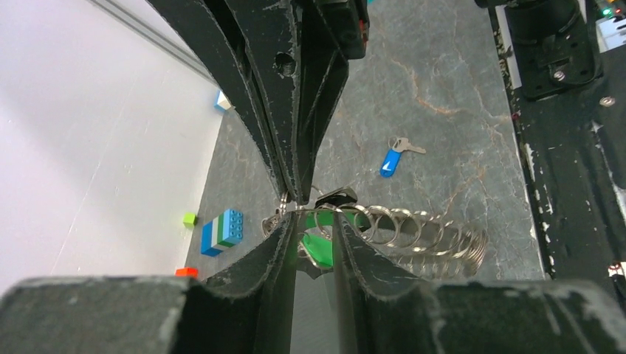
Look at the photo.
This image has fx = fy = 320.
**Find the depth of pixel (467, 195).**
Depth: 373 mm.

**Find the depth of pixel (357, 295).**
Depth: 64 mm.

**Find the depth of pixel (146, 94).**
Depth: 797 mm.

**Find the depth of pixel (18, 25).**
Depth: 631 mm.

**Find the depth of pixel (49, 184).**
Depth: 614 mm.

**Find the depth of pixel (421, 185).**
Depth: 418 mm.

